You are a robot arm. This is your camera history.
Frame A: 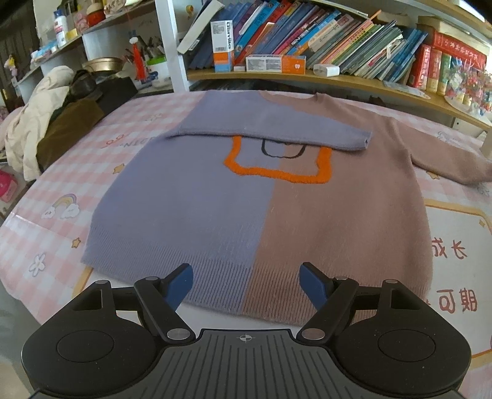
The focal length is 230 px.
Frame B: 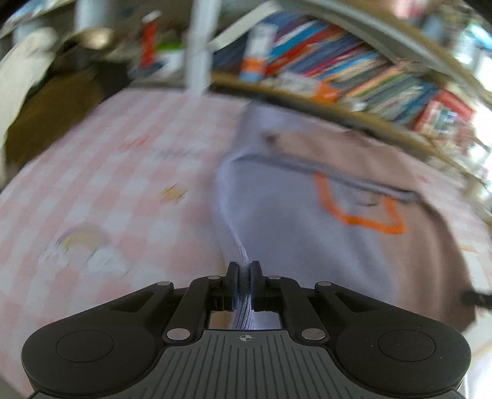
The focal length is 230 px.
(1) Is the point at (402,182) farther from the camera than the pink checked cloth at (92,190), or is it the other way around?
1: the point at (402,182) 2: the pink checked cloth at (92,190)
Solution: 1
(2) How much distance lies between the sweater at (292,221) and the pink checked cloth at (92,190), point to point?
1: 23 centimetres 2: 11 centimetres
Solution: 1
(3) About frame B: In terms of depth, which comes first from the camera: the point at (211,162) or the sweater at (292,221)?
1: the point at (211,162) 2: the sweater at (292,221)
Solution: 2
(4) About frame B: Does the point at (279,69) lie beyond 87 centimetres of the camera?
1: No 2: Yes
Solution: 1
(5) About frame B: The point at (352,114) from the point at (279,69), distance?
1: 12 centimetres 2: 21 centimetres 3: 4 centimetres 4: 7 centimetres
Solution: 2
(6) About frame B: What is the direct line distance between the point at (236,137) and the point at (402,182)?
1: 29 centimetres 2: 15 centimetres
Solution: 1
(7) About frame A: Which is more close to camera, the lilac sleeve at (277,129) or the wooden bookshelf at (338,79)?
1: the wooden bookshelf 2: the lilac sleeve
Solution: 2
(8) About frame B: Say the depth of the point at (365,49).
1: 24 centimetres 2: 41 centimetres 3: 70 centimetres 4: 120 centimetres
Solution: 2
